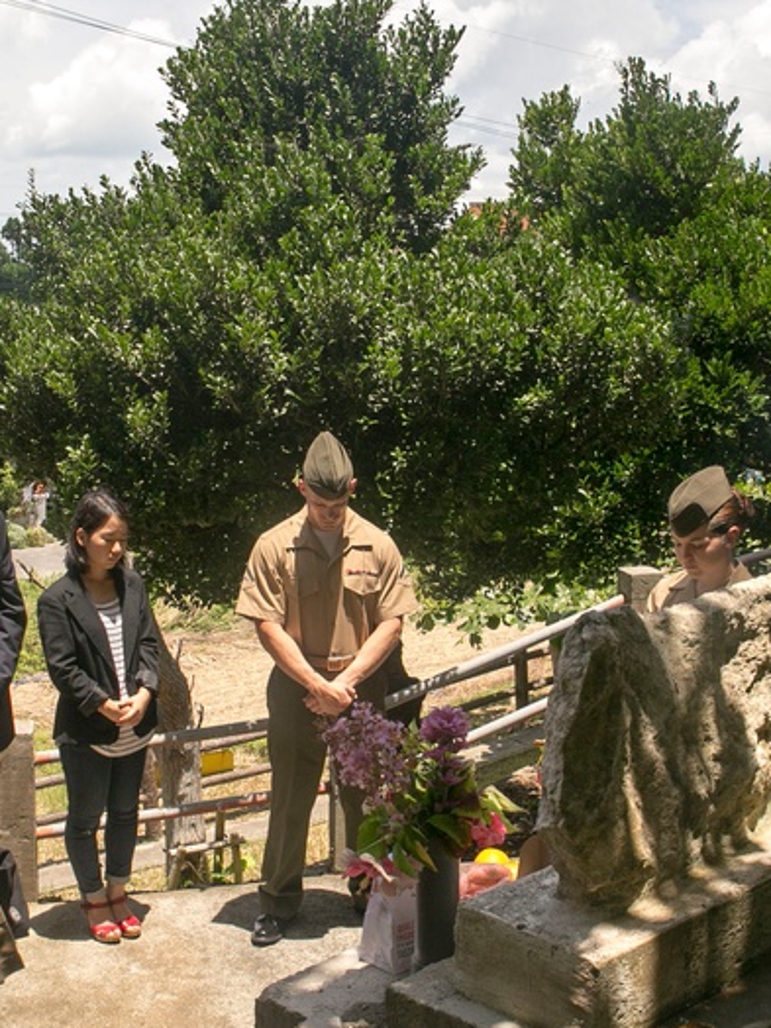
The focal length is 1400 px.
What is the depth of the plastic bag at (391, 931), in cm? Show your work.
Opposite edges: (390, 876), (388, 973)
Real span ≈ 28.1 cm
Apparent span = √((390 - 388)² + (973 - 876)²) = 97 px
Depth = focal length · real span / apparent span = 1400 · 28.1 / 97 = 405.6 cm
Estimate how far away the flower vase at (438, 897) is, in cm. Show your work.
Opposite edges: (434, 841), (433, 963)
Real span ≈ 35.6 cm
Apparent span = √((434 - 433)² + (963 - 841)²) = 122 px
Depth = focal length · real span / apparent span = 1400 · 35.6 / 122 = 408.5 cm
